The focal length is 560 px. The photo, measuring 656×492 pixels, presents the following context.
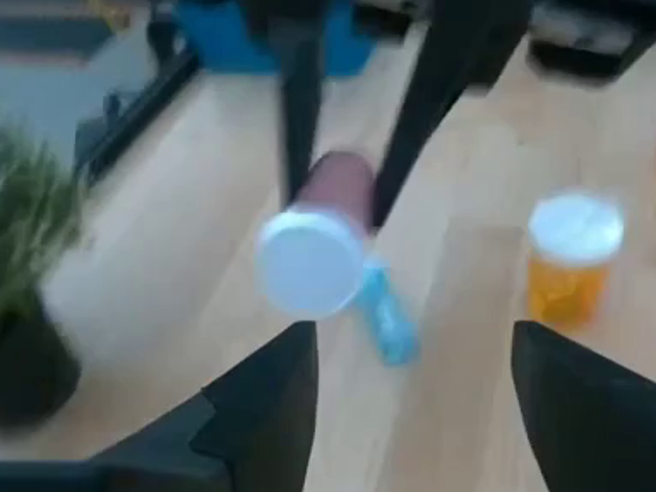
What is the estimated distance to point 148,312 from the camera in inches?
14.67

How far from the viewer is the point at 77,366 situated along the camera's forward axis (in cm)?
34.8

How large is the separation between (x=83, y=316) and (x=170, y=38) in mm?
353

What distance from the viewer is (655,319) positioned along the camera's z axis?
11.63 inches

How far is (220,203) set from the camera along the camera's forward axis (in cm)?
43.7

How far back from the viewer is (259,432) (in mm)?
69

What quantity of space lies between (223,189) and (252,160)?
0.038 metres

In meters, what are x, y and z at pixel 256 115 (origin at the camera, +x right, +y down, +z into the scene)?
(-0.064, -0.119, 0.512)

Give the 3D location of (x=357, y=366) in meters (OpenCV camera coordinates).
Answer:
(0.017, 0.068, 0.314)

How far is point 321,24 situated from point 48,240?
15.1cm

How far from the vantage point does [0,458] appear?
31.8 centimetres

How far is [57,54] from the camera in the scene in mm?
2687

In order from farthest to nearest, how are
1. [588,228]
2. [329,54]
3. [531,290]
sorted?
1. [329,54]
2. [531,290]
3. [588,228]

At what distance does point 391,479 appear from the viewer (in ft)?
0.874

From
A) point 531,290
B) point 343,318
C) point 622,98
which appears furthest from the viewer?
point 622,98

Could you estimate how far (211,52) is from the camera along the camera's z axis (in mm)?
558

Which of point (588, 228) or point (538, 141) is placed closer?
point (588, 228)

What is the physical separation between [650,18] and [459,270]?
0.199 m

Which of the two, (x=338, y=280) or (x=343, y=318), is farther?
(x=343, y=318)

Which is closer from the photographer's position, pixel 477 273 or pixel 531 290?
pixel 531 290

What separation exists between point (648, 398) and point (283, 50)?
13.9 centimetres

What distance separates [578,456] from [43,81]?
112.16 inches

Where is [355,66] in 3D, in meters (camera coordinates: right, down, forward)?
(0.027, -0.169, 0.524)
